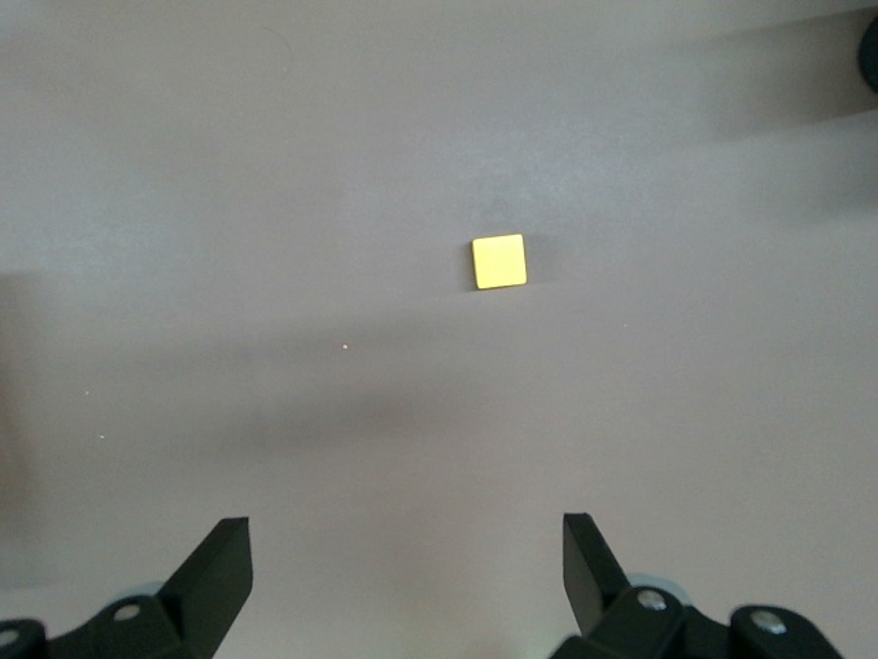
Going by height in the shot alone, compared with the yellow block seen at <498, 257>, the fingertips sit lower.
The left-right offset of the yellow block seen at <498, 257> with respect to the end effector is 0.070 m right.
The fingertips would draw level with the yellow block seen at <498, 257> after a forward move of 0.376 m.
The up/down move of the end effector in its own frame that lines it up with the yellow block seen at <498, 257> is 0.090 m up.
